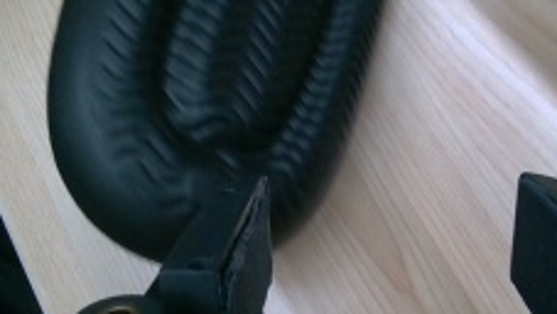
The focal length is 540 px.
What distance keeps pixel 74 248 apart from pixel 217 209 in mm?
147

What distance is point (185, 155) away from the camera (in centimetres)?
17.4

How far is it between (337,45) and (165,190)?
0.274ft

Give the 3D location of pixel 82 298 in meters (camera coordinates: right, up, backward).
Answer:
(-0.073, -0.053, -0.210)

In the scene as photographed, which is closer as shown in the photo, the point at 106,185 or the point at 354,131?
the point at 106,185

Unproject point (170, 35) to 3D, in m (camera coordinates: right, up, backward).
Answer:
(-0.036, 0.041, -0.191)

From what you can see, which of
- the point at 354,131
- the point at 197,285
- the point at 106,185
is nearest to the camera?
the point at 197,285

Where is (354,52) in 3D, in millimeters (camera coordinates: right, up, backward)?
(30, 40, -203)

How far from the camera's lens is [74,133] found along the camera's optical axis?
0.585ft

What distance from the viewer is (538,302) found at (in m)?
0.086

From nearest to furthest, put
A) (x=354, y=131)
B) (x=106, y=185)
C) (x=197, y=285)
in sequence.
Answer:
(x=197, y=285), (x=106, y=185), (x=354, y=131)

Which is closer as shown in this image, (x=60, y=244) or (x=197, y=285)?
(x=197, y=285)

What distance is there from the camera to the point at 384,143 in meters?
0.202

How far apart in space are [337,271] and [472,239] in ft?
0.163

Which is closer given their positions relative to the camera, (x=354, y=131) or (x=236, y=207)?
(x=236, y=207)

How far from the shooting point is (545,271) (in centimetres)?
8.3

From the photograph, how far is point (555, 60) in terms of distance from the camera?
196 millimetres

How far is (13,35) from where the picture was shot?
0.258 meters

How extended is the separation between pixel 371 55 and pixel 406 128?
0.113ft

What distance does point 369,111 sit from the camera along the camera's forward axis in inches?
8.16

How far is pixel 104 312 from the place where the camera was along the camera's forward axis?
70 mm

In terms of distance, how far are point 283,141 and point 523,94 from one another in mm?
94

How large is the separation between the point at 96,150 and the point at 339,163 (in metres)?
0.083
